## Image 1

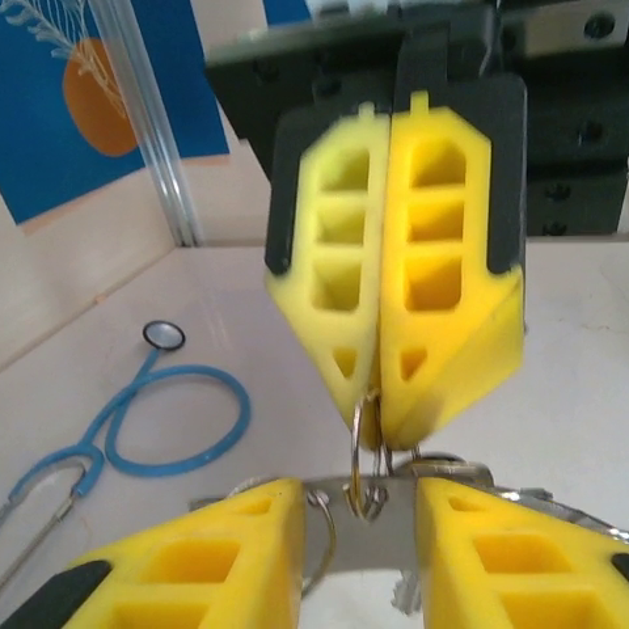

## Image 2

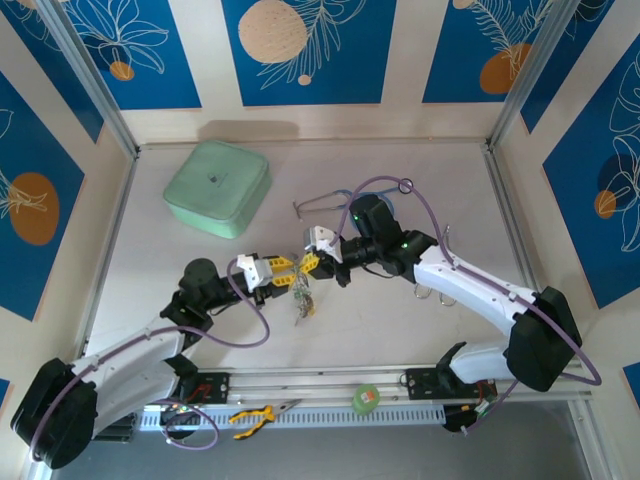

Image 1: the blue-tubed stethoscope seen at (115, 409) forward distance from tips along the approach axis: 13 in
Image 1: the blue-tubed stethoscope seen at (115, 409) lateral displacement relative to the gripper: 9 in left
